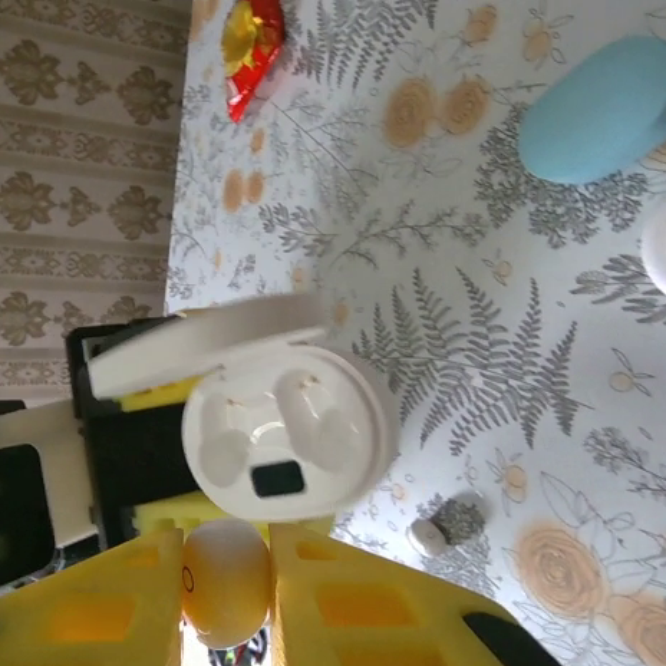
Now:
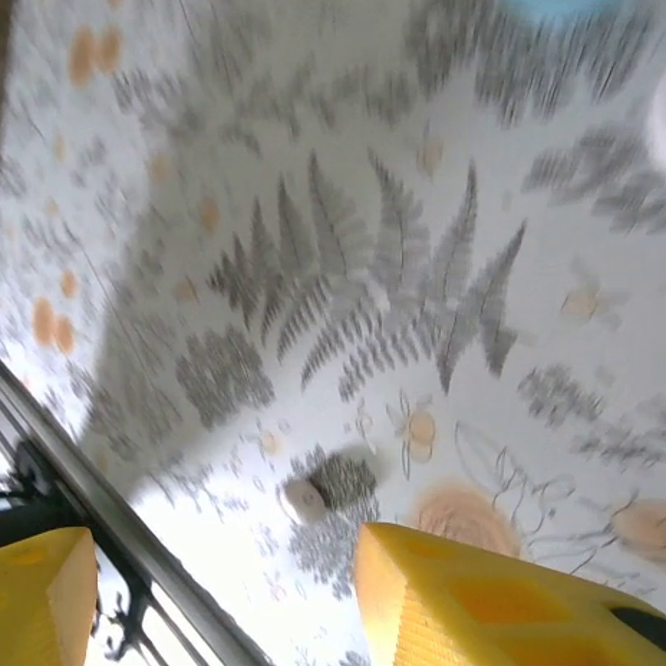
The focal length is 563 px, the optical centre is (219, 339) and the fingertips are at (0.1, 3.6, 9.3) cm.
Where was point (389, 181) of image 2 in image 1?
[474, 290]
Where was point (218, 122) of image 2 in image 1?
[343, 244]
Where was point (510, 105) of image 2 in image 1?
[555, 236]
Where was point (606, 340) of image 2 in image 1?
[643, 408]
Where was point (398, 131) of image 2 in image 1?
[477, 253]
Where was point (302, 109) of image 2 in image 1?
[406, 237]
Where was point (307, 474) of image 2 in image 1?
[430, 516]
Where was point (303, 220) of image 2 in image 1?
[413, 318]
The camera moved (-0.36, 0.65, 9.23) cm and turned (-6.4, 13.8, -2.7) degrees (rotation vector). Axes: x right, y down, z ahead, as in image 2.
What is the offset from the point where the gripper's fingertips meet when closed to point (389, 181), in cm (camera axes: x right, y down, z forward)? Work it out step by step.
Same point in image 1: (474, 290)
Lens distortion: small
Without the rotation = (474, 290) rotated by (6.4, -13.8, 2.7) degrees = (330, 240)
Disparity in x = 330 - 389 = -59 px
Pixels from centre = 330 - 219 = 111 px
Depth = (focal length * move right - pixels from centre * move ahead) / disparity = (563 * (-0.36) - 111 * 9.23) / (-59) = (-202.68 - 1024.53) / (-59) = -1227.21 / (-59) = 20.8 cm
Right of the camera = (x - centre x) * depth / focal length = (389 - 219) * 20.8 / 563 = 6.3 cm
Down from the camera = (y - centre y) * depth / focal length = (181 - 339) * 20.8 / 563 = -5.8 cm
From the fingertips = (right, down, depth) - fingertips = (6.3, -5.8, 20.8) - (0.1, 3.6, 9.3) = (6.2, -9.4, 11.5) cm
Would the fingertips close on that exact spot? no
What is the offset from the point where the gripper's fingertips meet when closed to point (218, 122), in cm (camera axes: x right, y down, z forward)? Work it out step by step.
Same point in image 1: (343, 244)
Lens distortion: small
Without the rotation = (343, 244) rotated by (6.4, -13.8, 2.7) degrees = (212, 184)
Disparity in y = 184 - 122 = 62 px
Pixels from centre = 184 - 339 = -155 px
Depth = (focal length * move down - pixels from centre * move ahead) / disparity = (563 * 0.65 - (-155) * 9.23) / 62 = (365.95 - (-1430.65)) / 62 = 1796.6 / 62 = 29.0 cm
Right of the camera = (x - centre x) * depth / focal length = (218 - 219) * 29.0 / 563 = -0.1 cm
Down from the camera = (y - centre y) * depth / focal length = (122 - 339) * 29.0 / 563 = -11.2 cm
From the fingertips = (right, down, depth) - fingertips = (-0.1, -11.2, 29.0) - (0.1, 3.6, 9.3) = (-0.2, -14.8, 19.7) cm
Would the fingertips close on that exact spot? no
